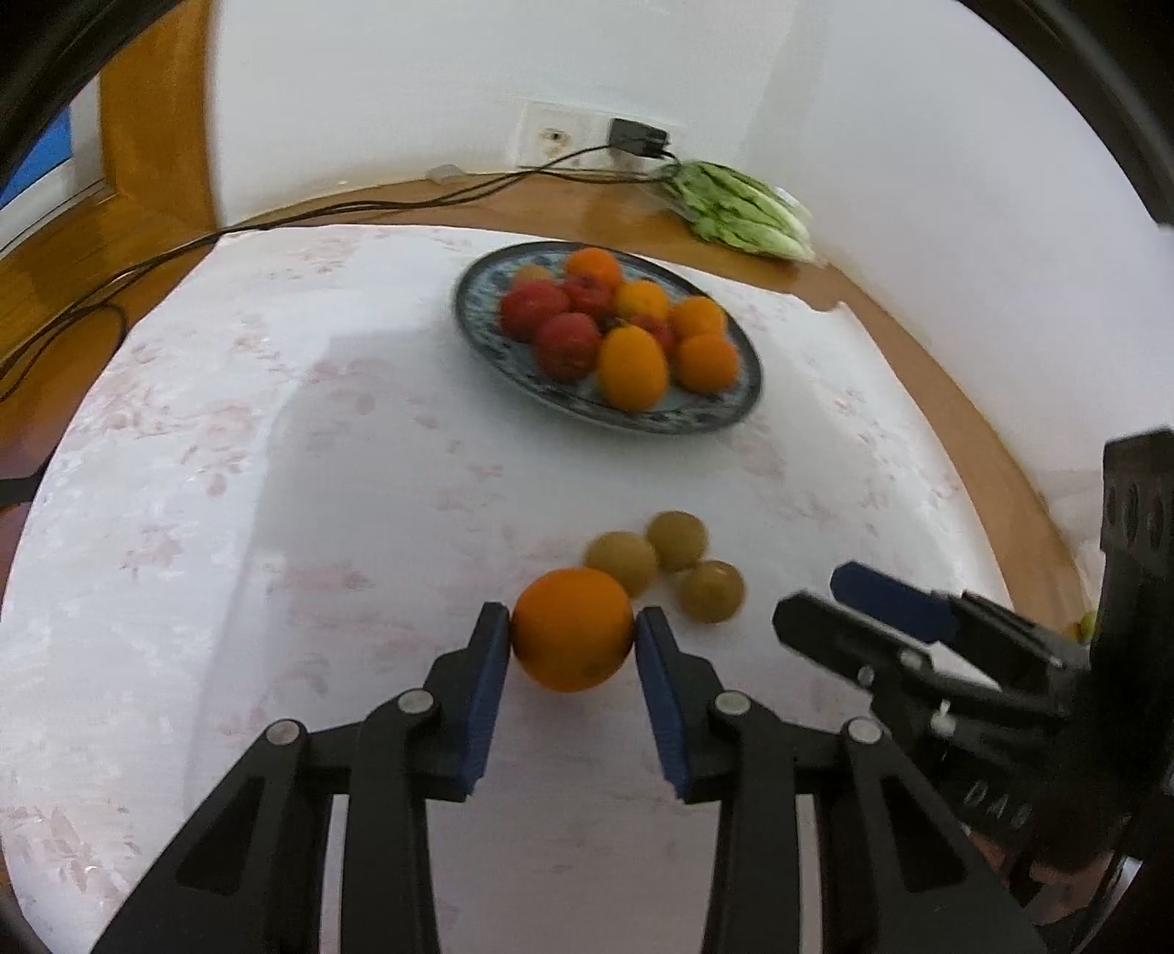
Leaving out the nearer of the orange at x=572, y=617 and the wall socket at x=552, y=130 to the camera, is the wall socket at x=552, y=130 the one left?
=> Yes
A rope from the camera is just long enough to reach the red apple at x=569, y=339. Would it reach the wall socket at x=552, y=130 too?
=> No
